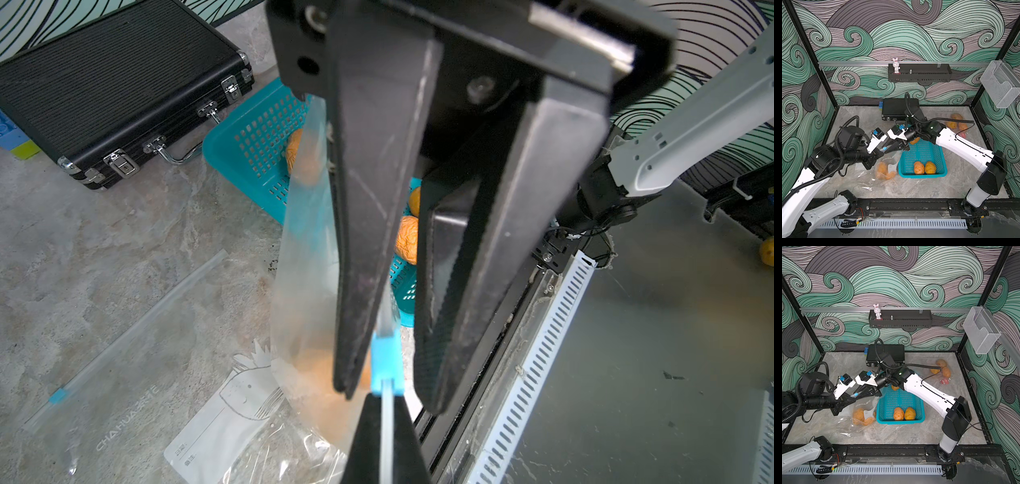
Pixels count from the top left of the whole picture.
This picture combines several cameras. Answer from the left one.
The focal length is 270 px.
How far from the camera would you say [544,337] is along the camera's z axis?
1.426 feet

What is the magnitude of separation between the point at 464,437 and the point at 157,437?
15.22 inches

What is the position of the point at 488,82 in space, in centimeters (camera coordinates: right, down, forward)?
(2.3, -3.4, 6.4)

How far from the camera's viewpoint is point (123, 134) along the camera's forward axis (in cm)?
37.4

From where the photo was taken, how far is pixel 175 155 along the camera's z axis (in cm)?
44.2

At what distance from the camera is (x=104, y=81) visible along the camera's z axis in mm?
396

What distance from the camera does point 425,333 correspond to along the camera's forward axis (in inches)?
3.56

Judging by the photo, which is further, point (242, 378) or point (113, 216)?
point (113, 216)

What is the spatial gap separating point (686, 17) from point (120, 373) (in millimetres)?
996

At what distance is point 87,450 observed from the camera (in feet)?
0.990

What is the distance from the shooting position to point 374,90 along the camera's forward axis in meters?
0.055

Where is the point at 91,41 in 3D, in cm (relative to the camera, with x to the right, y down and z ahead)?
(-45.6, -29.0, 41.5)

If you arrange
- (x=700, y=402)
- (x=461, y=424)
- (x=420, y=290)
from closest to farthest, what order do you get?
(x=420, y=290), (x=461, y=424), (x=700, y=402)

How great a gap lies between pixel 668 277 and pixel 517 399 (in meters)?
0.383

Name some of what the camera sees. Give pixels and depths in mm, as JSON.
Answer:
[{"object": "blue slider", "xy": [383, 369], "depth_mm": 74}]

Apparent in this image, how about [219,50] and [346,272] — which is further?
[219,50]

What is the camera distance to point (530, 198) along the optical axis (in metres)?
0.063

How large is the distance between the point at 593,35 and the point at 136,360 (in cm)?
49.6
